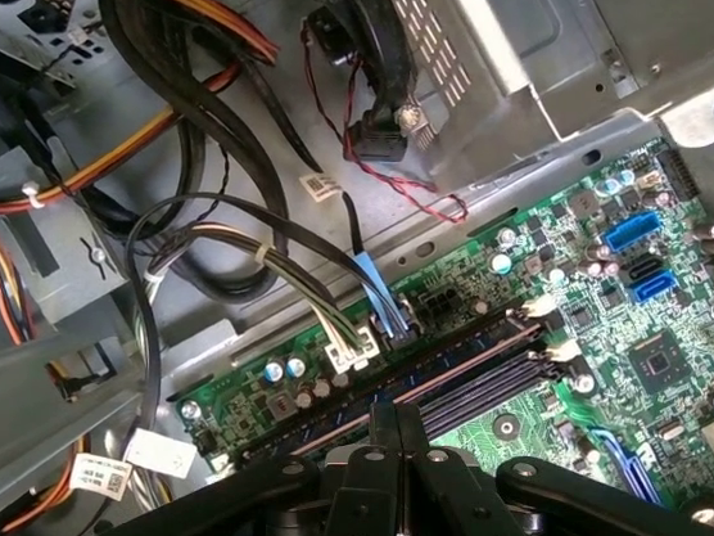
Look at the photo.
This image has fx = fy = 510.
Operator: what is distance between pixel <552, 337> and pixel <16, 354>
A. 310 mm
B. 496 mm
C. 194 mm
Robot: C
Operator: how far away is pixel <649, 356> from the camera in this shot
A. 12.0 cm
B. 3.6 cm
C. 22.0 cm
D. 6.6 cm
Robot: C
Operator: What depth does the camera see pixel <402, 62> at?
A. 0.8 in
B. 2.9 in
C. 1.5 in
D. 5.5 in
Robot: D
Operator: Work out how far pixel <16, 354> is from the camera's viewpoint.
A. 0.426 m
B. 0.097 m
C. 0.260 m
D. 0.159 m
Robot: D
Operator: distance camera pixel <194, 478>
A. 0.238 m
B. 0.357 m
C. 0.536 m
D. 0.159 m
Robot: A
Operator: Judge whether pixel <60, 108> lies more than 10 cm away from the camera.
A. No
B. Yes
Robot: B
